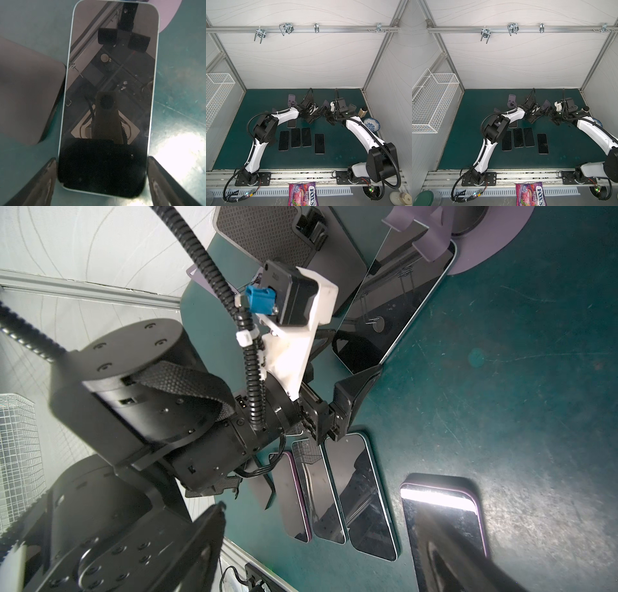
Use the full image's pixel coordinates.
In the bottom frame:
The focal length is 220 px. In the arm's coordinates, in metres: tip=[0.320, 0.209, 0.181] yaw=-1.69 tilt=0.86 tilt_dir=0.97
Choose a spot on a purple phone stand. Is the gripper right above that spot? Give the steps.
Purple phone stand: at (428, 239)
Going straight down, the gripper lands at: (440, 433)
Offset right in the image: about 0.002 m
Offset up in the image: about 0.143 m
Image right, in the arm's axes = (cos(yaw), sin(yaw)) = (cos(-1.69), sin(-1.69)) = (-0.119, -0.993)
Image up, in the arm's axes = (-sin(yaw), cos(yaw)) = (0.993, -0.119)
Move = offset right * image right + offset up * image up = 0.002 * (-0.119, -0.993) + 0.143 * (0.993, -0.119) = (0.142, -0.019) m
Goal = tip + move = (0.320, 0.209) + (0.142, -0.019) = (0.462, 0.190) m
Distance to move = sqrt(0.142^2 + (-0.019)^2) = 0.143 m
Lined up (within 0.02 m)? 0.143 >= 0.02, so no
